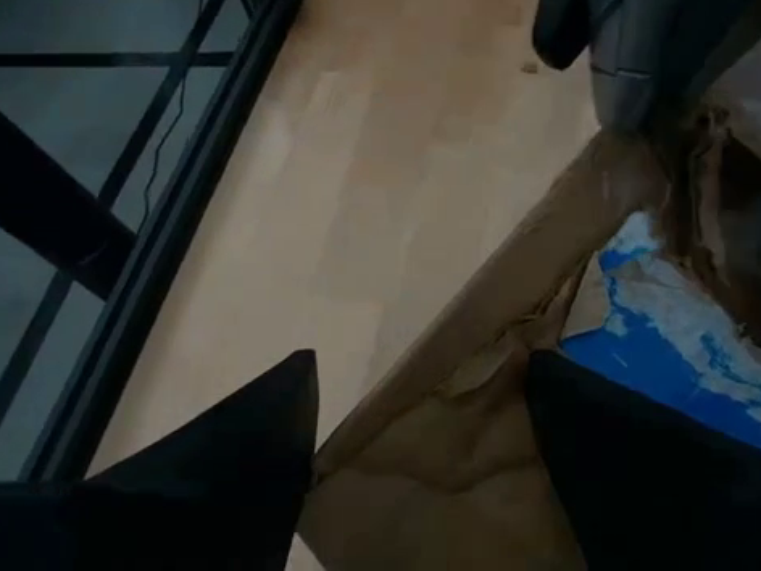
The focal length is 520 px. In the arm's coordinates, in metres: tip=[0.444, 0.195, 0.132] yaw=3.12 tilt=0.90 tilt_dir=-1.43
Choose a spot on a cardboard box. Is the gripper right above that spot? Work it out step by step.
Cardboard box: at (500, 392)
Where the gripper would land: (421, 377)
Offset right in the image ≈ 0.016 m
Offset up in the image ≈ -0.004 m
Image right, in the arm's axes = (cos(yaw), sin(yaw)) = (cos(3.12), sin(3.12)) = (-1.000, 0.022)
Image up, in the arm's axes = (-sin(yaw), cos(yaw)) = (-0.022, -1.000)
Move = offset right × image right + offset up × image up = 0.016 × (-1.000, 0.022) + (-0.004) × (-0.022, -1.000) = (-0.016, 0.004) m
Target = tip + move = (0.444, 0.195) + (-0.016, 0.004) = (0.428, 0.199) m
Length of the move = √((-0.016)² + 0.004²) = 0.016 m
Lined up (within 0.02 m)? 0.016 < 0.02, so yes
